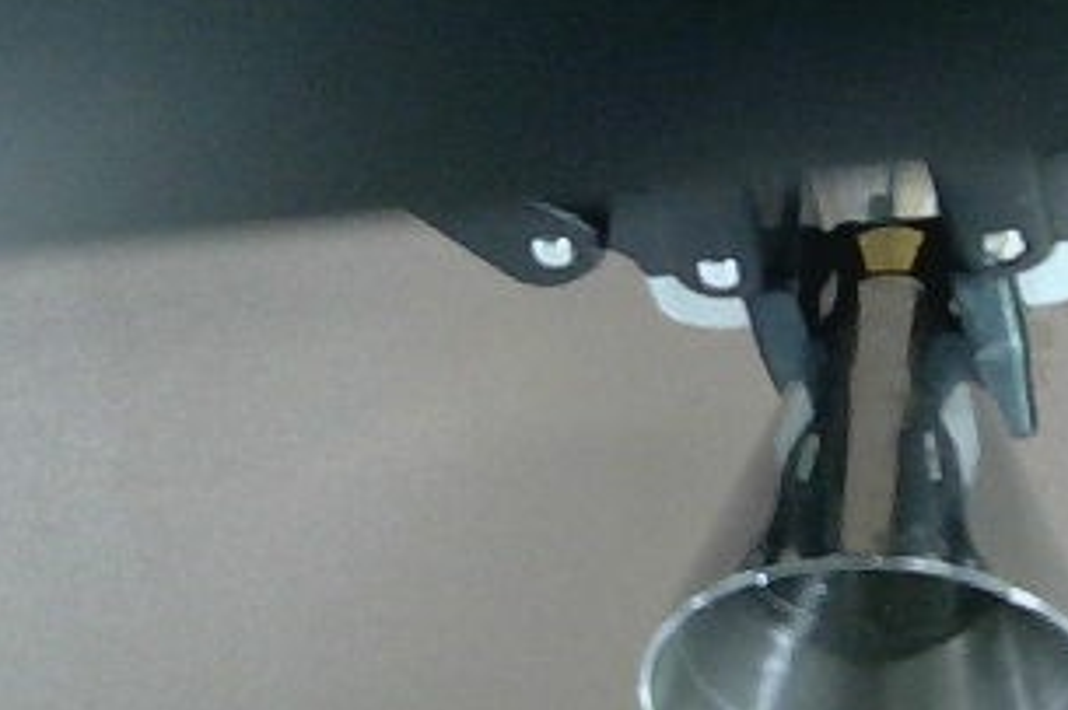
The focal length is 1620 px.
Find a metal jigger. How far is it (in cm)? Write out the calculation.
Pixel: (870, 669)
Edges: (647, 656), (1023, 493)
Span in pixels = sqrt((1023 - 647)^2 + (656 - 493)^2) = 410 px
True span ≈ 4.4 cm
Depth = focal length * true span / span in pixels = 1620 * 4.4 / 410 = 17.4 cm
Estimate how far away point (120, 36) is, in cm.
13.5
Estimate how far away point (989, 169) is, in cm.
18.1
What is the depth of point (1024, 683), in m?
0.184
